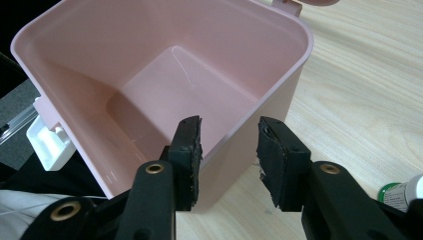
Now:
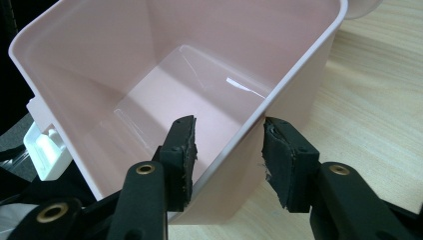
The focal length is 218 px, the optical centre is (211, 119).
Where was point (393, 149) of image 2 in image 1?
[348, 156]
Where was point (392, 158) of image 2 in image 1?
[346, 163]
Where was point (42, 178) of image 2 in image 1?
[46, 169]
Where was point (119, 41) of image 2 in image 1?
[114, 40]
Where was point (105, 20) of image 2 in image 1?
[102, 21]
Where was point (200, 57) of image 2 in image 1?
[190, 60]
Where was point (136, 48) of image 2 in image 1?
[130, 47]
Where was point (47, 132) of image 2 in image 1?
[54, 129]
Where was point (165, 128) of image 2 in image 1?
[154, 124]
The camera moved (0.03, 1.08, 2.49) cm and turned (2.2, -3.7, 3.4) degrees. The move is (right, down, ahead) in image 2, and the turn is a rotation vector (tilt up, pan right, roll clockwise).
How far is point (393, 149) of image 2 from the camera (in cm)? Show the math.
Match in image 1: (348, 156)
Lens distortion: small
Without the rotation = (348, 156) rotated by (-2.2, 3.7, -3.4) degrees = (372, 157)
Disparity in x = 372 − 393 = -21 px
Pixels from centre = 372 − 211 = 161 px
Depth = (focal length × move right − pixels from centre × move ahead) / disparity = (218 × 0.03 − 161 × 2.49) / (-21) = (6.54 − 400.89) / (-21) = -394.35 / (-21) = 18.8 cm
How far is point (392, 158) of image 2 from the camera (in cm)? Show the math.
Match in image 1: (346, 163)
Lens distortion: small
Without the rotation = (346, 163) rotated by (-2.2, 3.7, -3.4) degrees = (370, 165)
Disparity in x = 370 − 392 = -22 px
Pixels from centre = 370 − 211 = 159 px
Depth = (focal length × move right − pixels from centre × move ahead) / disparity = (218 × 0.03 − 159 × 2.49) / (-22) = (6.54 − 395.91) / (-22) = -389.37 / (-22) = 17.7 cm
